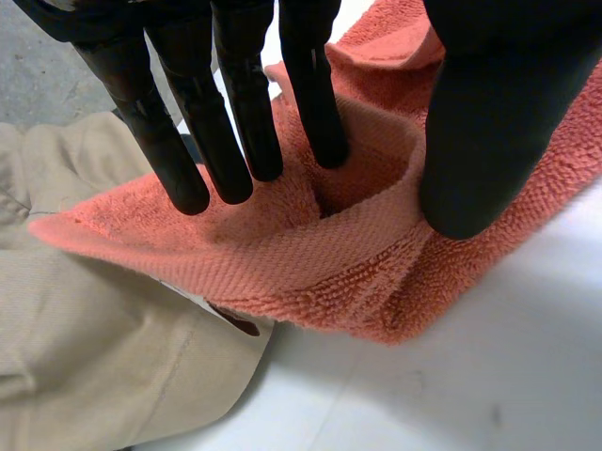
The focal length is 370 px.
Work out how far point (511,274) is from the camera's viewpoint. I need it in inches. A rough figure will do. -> Approximately 5 in
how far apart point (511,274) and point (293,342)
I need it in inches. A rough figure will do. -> Approximately 4 in
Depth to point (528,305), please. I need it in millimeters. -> Approximately 115 mm
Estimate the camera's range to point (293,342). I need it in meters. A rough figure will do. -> Approximately 0.16 m
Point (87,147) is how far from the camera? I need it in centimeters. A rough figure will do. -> Approximately 22 cm
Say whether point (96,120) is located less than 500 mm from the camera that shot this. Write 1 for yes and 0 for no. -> 1
